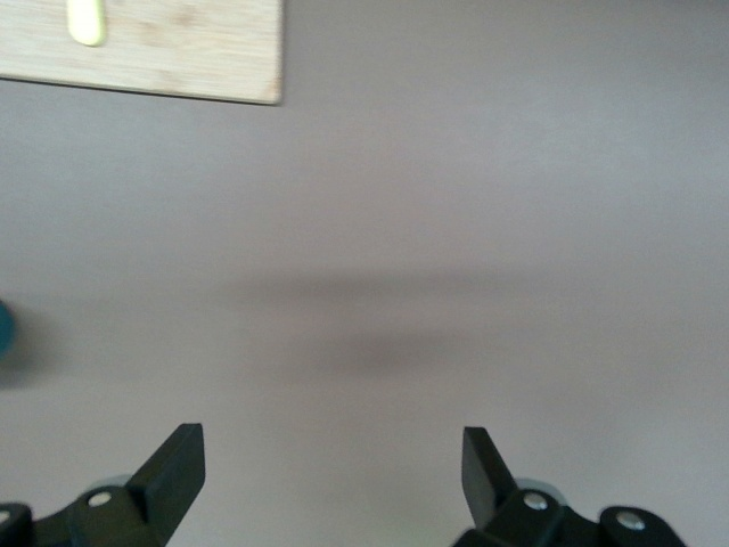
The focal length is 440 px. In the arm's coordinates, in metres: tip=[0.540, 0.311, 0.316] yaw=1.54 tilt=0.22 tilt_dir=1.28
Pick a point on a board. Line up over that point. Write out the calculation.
Board: at (172, 51)
Spot straight below the gripper: (290, 281)
Error right in the image ≈ -0.100 m
Error up in the image ≈ 0.221 m
Image right, in the arm's axes = (cos(yaw), sin(yaw)) = (cos(1.54), sin(1.54)) = (0.031, 1.000)
Image up, in the arm's axes = (-sin(yaw), cos(yaw)) = (-1.000, 0.031)
Move = error right · image right + error up · image up = -0.100 · (0.031, 1.000) + 0.221 · (-1.000, 0.031) = (-0.224, -0.093) m
Goal = tip + move = (0.540, 0.311) + (-0.224, -0.093) = (0.316, 0.218) m
Length of the move = √((-0.224)² + (-0.093)²) = 0.243 m
Lined up to begin with (within 0.02 m)? 0.243 ≥ 0.02, so no
